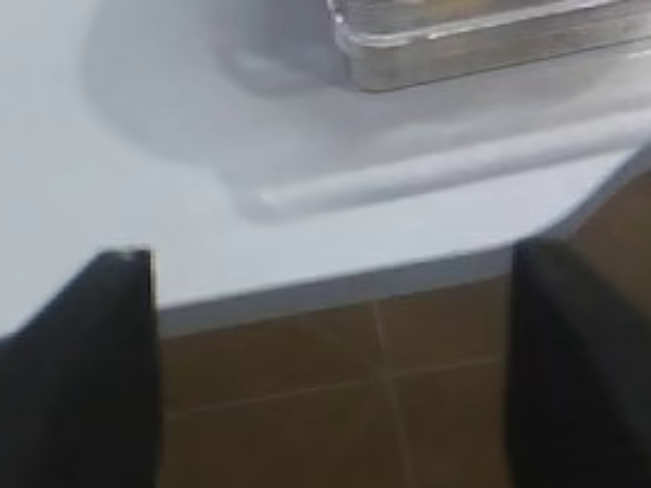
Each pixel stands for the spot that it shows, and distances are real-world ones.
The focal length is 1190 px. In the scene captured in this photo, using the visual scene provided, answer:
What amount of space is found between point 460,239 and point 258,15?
0.088m

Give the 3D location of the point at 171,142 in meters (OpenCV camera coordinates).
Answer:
(-0.040, -0.027, 0.310)

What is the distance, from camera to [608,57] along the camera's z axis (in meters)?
0.311

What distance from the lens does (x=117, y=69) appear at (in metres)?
0.322

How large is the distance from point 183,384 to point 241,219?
0.855m

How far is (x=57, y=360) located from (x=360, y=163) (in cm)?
21.3

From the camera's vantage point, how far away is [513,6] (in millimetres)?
268

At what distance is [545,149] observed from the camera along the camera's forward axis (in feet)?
0.987

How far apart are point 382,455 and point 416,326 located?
0.414 feet

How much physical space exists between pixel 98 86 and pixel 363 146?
7.5 centimetres

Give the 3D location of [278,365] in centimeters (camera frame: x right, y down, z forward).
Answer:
(-4.4, 11.2, 113.5)

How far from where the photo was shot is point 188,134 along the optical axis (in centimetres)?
31.0

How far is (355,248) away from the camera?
0.292 m

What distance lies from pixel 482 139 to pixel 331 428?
827mm

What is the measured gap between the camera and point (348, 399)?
43.95 inches

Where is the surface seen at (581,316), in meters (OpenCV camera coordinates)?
(0.021, 0.006, 0.101)

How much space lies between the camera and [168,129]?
0.312 m

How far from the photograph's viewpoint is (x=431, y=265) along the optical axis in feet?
0.954
